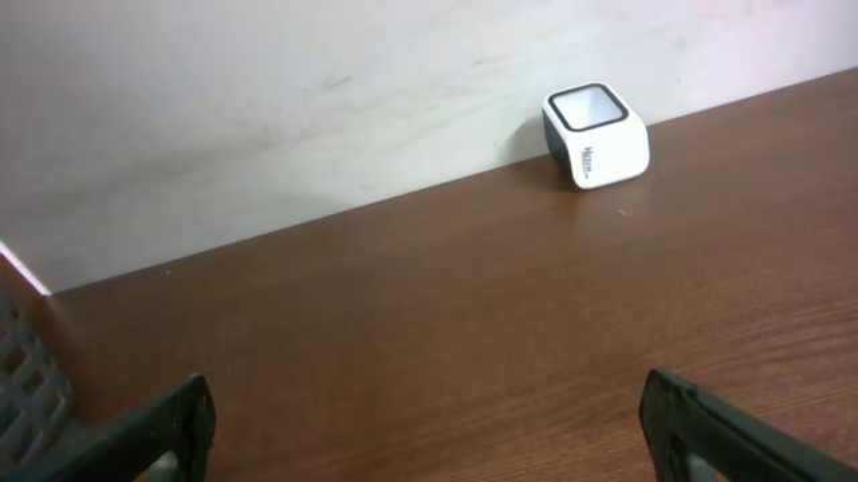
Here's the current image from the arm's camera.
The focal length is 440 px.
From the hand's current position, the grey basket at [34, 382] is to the left.
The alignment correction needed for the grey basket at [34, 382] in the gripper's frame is 29 cm left and 16 cm down.
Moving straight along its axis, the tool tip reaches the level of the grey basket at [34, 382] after 17 cm.
